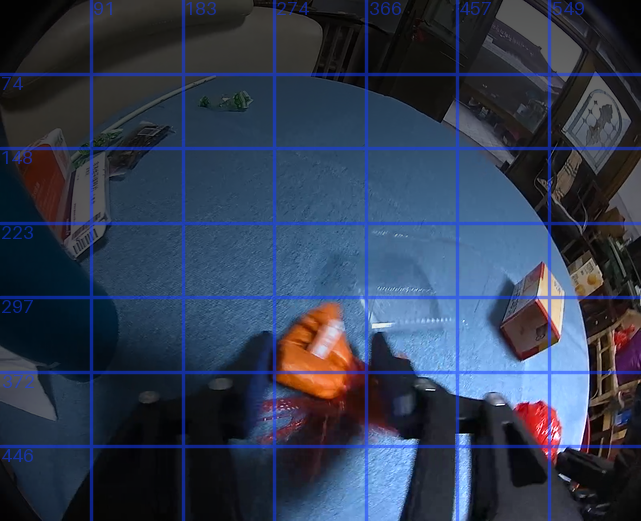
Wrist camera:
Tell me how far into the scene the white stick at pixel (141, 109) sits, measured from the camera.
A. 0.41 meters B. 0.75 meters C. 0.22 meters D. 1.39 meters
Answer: C
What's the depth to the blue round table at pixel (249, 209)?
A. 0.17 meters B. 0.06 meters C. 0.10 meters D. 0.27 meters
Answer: A
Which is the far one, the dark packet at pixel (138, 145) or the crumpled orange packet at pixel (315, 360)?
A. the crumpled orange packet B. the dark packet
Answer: B
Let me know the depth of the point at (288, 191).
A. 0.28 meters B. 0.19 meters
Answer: B
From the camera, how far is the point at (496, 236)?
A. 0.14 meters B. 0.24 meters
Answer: B
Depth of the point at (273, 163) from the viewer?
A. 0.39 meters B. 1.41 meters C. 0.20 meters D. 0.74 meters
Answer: C
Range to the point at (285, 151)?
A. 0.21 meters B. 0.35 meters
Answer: A
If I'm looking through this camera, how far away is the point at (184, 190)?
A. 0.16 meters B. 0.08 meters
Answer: A
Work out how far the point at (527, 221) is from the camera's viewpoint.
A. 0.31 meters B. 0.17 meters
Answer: A
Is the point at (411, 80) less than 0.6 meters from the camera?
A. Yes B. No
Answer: B
